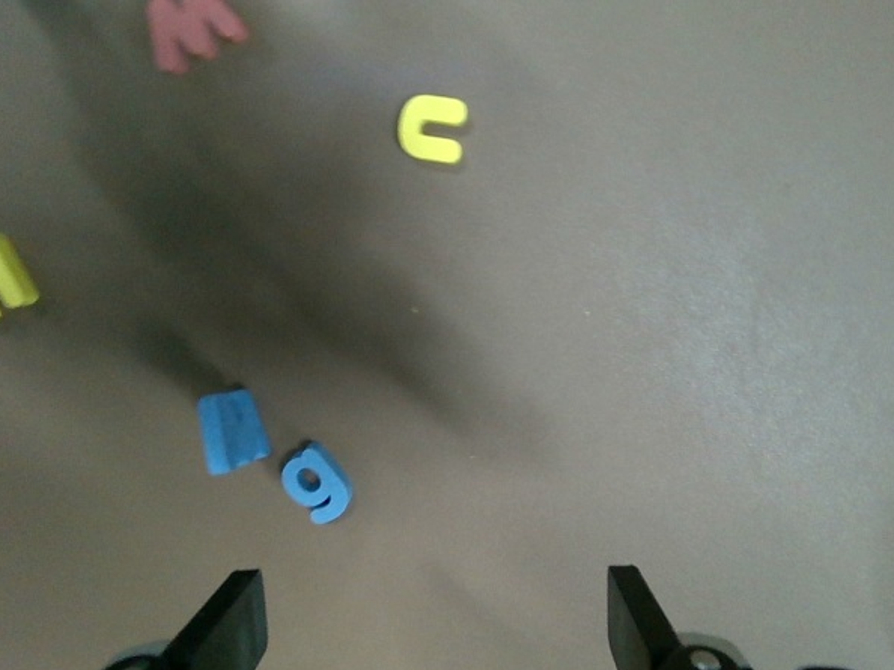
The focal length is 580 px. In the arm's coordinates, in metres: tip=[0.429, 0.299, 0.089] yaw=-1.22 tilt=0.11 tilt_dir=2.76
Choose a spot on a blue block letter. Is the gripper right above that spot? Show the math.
Blue block letter: pixel (232, 428)
Spot straight below the gripper: (463, 459)
Gap right in the image ≈ -0.091 m
Gap up in the image ≈ 0.021 m
Image right, in the arm's axes = (cos(yaw), sin(yaw)) = (cos(-1.22), sin(-1.22)) = (0.344, -0.939)
Image up, in the arm's axes = (-sin(yaw), cos(yaw)) = (0.939, 0.344)
Move = gap right · image right + gap up · image up = -0.091 · (0.344, -0.939) + 0.021 · (0.939, 0.344) = (-0.012, 0.093) m
Target = tip + move = (0.429, 0.299) + (-0.012, 0.093) = (0.417, 0.392) m
Length of the move = √((-0.012)² + 0.093²) = 0.094 m
Lined up (within 0.02 m)? 0.094 ≥ 0.02, so no
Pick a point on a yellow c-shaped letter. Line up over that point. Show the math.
Yellow c-shaped letter: pixel (411, 128)
Spot straight below the gripper: (463, 459)
Gap right in the image ≈ -0.018 m
Gap up in the image ≈ 0.135 m
Image right, in the arm's axes = (cos(yaw), sin(yaw)) = (cos(-1.22), sin(-1.22)) = (0.344, -0.939)
Image up, in the arm's axes = (-sin(yaw), cos(yaw)) = (0.939, 0.344)
Move = gap right · image right + gap up · image up = -0.018 · (0.344, -0.939) + 0.135 · (0.939, 0.344) = (0.121, 0.063) m
Target = tip + move = (0.429, 0.299) + (0.121, 0.063) = (0.550, 0.362) m
Length of the move = √(0.121² + 0.063²) = 0.136 m
Lined up before moving (within 0.02 m)? 0.136 ≥ 0.02, so no
